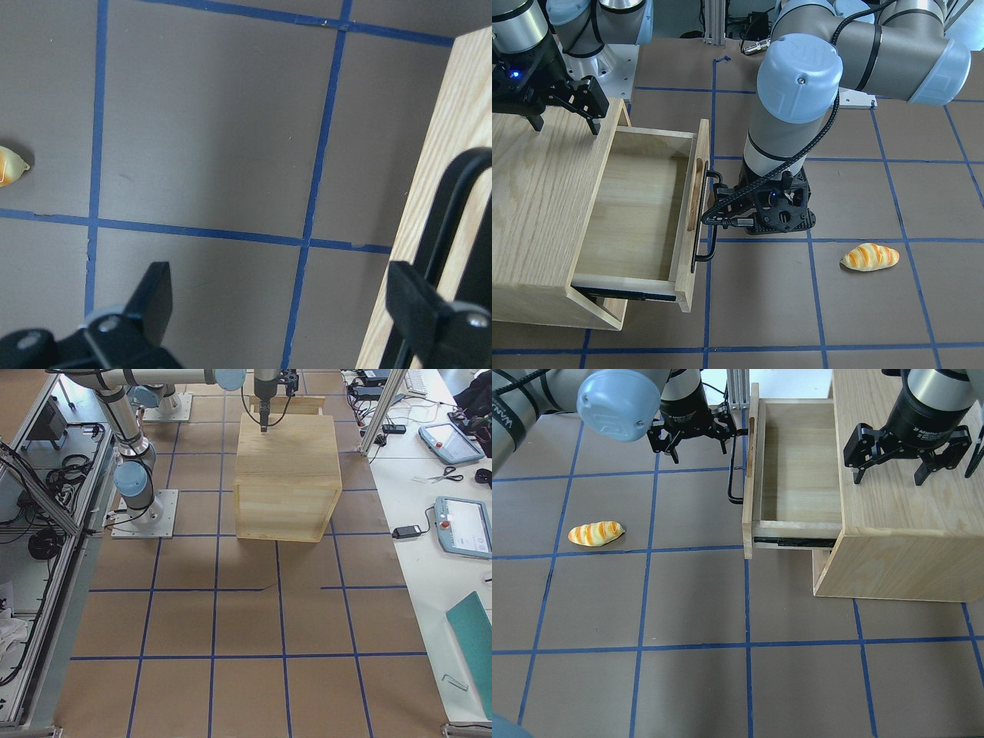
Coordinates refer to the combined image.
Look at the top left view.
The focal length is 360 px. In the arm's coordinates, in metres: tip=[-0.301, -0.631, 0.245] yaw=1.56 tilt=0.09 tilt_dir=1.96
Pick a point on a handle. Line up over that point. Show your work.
Handle: pixel (454, 200)
Where the gripper would land: (249, 181)
Gap right in the image ≈ 0.082 m
Gap up in the image ≈ 0.029 m (measured in the arm's xy plane; from this camera angle, the point appears below the landing spot)
Image right, in the arm's axes = (cos(yaw), sin(yaw)) = (cos(1.56), sin(1.56)) = (0.011, 1.000)
Image up, in the arm's axes = (-sin(yaw), cos(yaw)) = (-1.000, 0.011)
Move = gap right * image right + gap up * image up = 0.082 * (0.011, 1.000) + 0.029 * (-1.000, 0.011) = (-0.028, 0.082) m
New position = tip + move = (-0.301, -0.631) + (-0.028, 0.082) = (-0.329, -0.549) m
Distance to move = sqrt((-0.028)^2 + 0.082^2) = 0.087 m
Lined up to begin with (within 0.02 m)? 0.087 >= 0.02, so no
